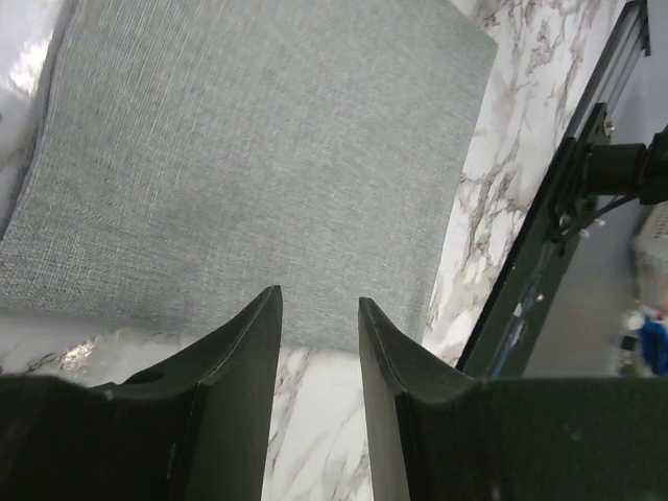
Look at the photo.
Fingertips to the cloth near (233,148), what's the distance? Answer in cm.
9 centimetres
